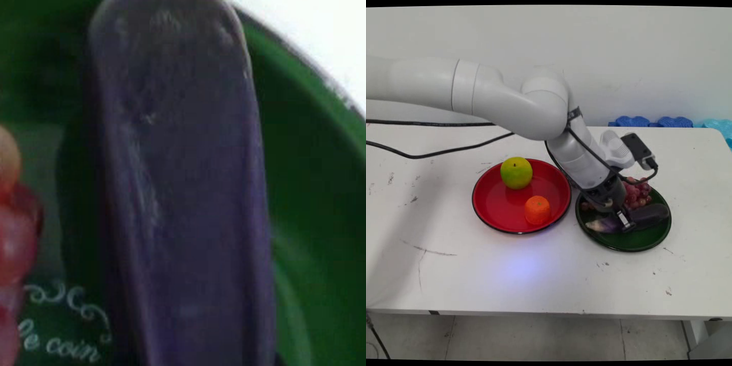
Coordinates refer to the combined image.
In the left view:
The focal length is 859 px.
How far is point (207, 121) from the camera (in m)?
0.175
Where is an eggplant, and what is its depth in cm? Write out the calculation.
Location: (190, 249)
Edges: (106, 265), (269, 247)
Size in the image = sqrt((269 - 106)^2 + (265 - 247)^2) = 164 px
Physical size: about 3.4 cm
Distance from the camera = focal length * physical size / size in the image = 859 * 3.4 / 164 = 17.8 cm
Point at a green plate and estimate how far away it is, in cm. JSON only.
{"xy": [359, 292], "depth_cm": 23.1}
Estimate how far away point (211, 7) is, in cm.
17.7
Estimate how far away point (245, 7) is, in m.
0.262
